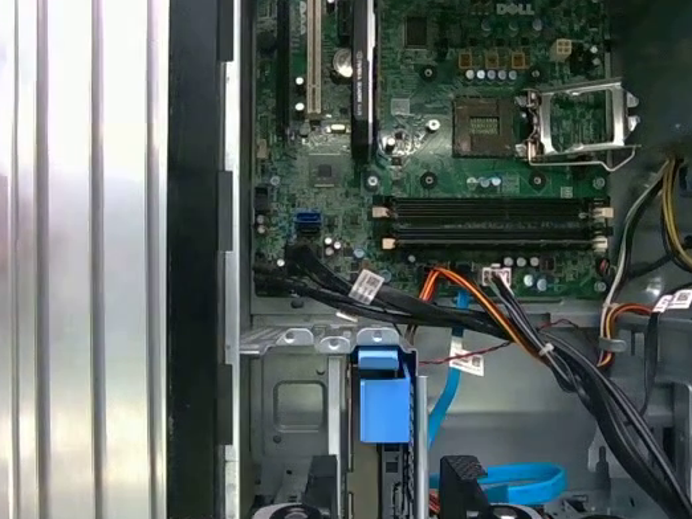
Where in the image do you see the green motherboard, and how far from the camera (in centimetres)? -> (427, 172), 36.4 centimeters
